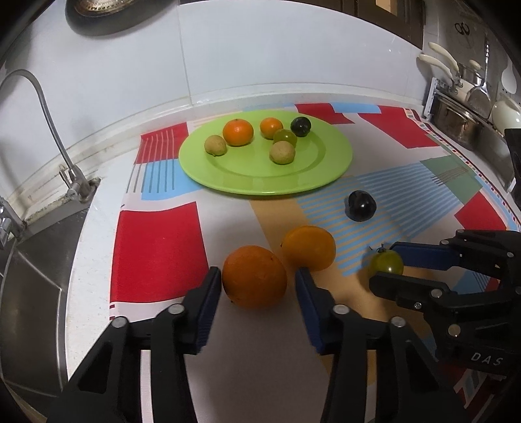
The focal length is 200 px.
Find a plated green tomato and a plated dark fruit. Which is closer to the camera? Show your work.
Plated green tomato: pixel (285, 137), depth ≈ 22.1 cm
Plated dark fruit: pixel (300, 126), depth ≈ 24.7 cm
Comparison: 22.1 < 24.7
Closer to the camera: plated green tomato
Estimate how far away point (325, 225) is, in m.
0.163
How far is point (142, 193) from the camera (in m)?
0.193
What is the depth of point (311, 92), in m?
0.330
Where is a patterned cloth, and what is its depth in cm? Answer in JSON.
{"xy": [160, 254], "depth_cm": 14.8}
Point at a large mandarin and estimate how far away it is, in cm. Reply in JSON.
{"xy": [238, 132], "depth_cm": 23.2}
